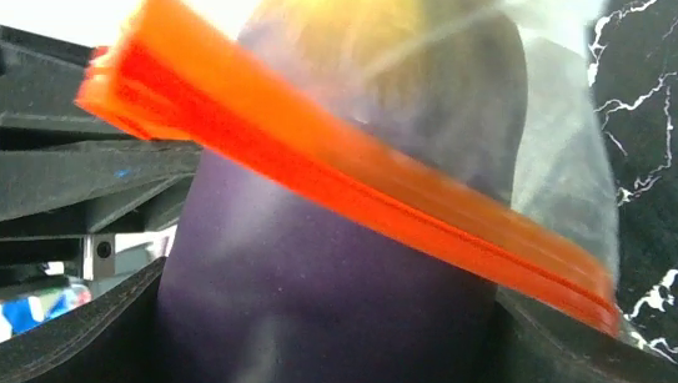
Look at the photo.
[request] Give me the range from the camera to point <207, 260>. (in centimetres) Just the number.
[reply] 8.7
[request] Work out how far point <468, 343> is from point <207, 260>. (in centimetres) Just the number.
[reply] 4.7
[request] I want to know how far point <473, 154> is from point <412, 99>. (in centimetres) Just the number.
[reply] 1.4
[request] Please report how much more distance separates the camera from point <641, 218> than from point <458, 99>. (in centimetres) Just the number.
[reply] 19.1
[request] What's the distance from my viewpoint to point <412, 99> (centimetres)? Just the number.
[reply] 7.8
